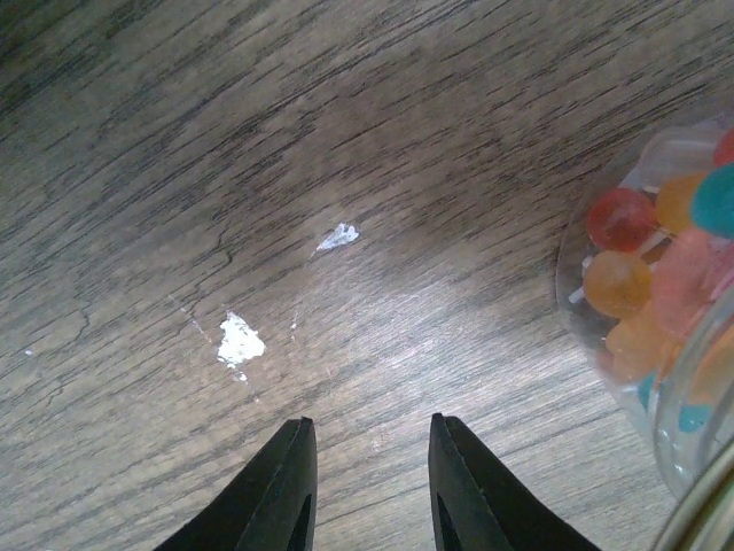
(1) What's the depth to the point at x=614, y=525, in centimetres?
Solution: I'd estimate 16.6 centimetres.
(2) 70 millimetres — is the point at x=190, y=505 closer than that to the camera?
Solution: No
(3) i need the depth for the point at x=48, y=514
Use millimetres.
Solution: 155 millimetres.
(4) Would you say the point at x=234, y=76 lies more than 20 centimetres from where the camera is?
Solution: No
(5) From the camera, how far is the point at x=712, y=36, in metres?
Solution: Maybe 0.094 metres.
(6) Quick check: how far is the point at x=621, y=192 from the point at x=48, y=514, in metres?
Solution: Around 0.205 metres.
